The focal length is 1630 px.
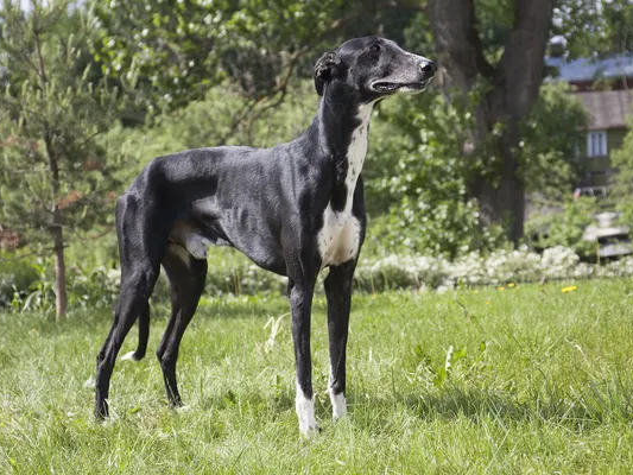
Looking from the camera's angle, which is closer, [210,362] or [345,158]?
[345,158]

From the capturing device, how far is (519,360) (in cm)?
820

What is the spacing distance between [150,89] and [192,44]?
4.09 ft

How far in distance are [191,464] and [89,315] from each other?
336 inches

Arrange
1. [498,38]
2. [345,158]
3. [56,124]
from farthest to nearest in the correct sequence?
[498,38]
[56,124]
[345,158]

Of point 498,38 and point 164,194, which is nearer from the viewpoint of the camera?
point 164,194

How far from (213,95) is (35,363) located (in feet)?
69.1

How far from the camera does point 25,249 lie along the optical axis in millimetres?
24545

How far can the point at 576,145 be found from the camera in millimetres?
45873

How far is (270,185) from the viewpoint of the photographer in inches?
283

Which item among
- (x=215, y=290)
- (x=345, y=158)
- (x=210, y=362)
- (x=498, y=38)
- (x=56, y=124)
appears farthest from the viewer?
(x=498, y=38)

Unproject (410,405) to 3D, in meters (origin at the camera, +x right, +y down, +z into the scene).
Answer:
(0.42, 0.75, 7.27)

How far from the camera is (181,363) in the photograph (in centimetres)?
962

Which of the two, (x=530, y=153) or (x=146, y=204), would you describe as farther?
(x=530, y=153)

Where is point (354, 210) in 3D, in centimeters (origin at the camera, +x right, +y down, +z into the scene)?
(16, -11, 691)

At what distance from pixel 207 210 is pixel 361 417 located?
137 centimetres

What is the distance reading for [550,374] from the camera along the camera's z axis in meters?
7.70

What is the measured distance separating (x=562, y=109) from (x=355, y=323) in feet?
48.1

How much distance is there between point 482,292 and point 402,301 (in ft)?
4.50

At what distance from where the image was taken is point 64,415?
7.41 metres

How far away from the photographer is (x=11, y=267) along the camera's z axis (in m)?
20.0

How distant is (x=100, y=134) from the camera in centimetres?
1627

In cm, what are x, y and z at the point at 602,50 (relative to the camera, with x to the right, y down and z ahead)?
(450, -294, 2561)
